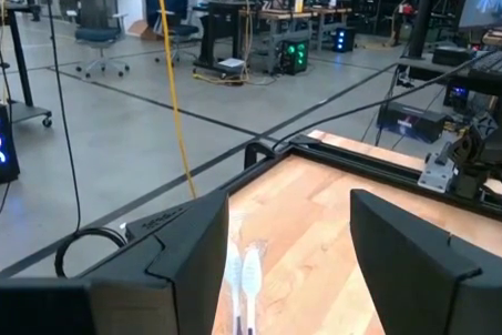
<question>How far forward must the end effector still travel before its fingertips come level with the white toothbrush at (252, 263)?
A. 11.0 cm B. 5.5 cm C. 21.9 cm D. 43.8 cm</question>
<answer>A.</answer>
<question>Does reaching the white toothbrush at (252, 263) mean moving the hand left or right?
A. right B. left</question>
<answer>B.</answer>
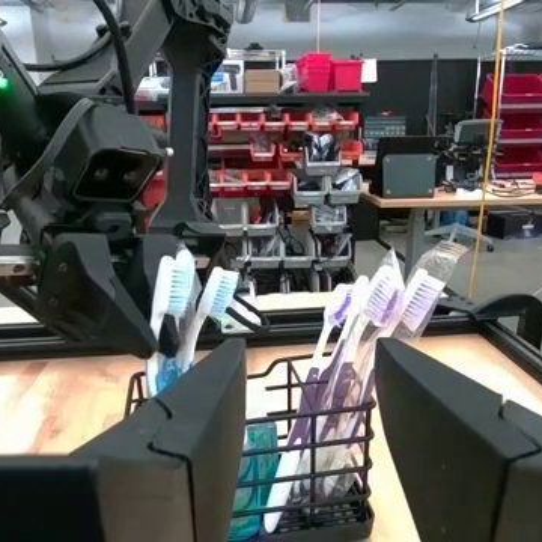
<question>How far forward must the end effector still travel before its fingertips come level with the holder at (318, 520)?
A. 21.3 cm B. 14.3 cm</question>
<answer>B.</answer>
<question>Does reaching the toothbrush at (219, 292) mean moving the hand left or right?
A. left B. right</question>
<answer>A.</answer>
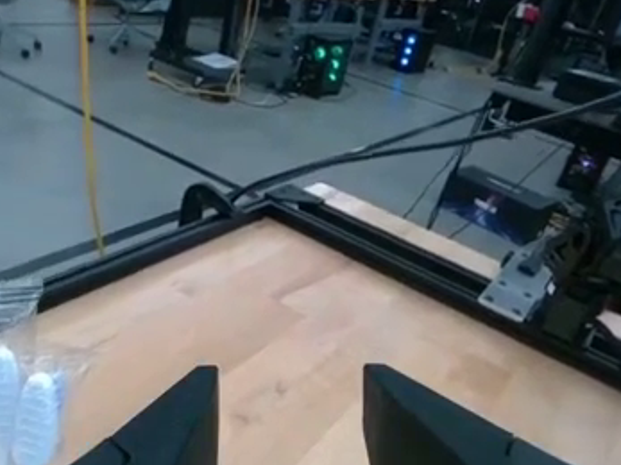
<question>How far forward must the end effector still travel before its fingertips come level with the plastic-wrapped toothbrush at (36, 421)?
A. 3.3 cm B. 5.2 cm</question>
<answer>B.</answer>
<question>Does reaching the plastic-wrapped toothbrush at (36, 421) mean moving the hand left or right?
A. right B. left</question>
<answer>B.</answer>
